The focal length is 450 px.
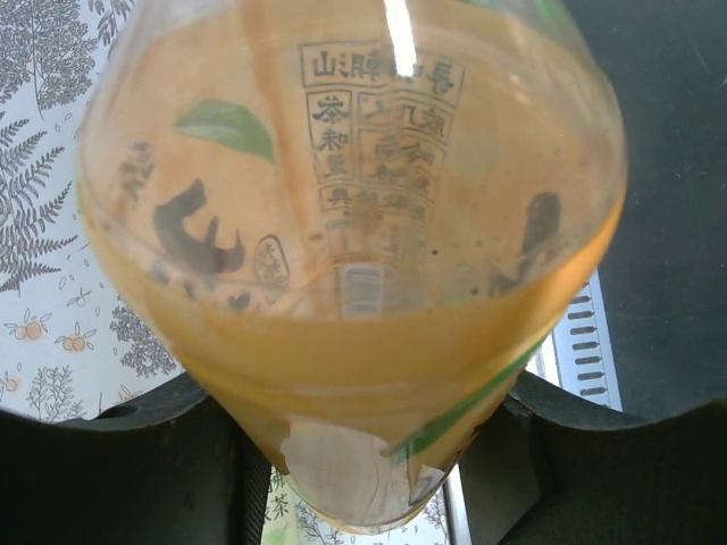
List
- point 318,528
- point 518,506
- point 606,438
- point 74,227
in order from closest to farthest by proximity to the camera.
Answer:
point 606,438 < point 518,506 < point 318,528 < point 74,227

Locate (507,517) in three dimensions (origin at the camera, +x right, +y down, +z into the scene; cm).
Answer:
(2.8, 4.7, 8.4)

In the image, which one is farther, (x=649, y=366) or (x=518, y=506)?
(x=649, y=366)

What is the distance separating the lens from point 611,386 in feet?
1.036

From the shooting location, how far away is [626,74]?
337 mm

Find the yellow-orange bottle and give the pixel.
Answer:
[352, 250]

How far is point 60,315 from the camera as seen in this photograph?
333 millimetres

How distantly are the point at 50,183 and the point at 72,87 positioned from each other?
0.079 meters

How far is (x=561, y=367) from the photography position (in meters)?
0.318

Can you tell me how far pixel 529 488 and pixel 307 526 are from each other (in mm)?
287

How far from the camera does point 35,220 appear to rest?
0.340m

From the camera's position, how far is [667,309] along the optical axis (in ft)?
1.048

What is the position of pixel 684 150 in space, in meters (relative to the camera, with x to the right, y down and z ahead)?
(0.244, -0.092, 0.330)

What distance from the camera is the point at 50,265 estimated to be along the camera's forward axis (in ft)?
1.105

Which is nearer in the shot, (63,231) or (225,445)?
(225,445)

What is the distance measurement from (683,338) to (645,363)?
33 millimetres

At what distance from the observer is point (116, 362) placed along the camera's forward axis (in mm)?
328

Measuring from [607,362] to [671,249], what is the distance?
97 mm
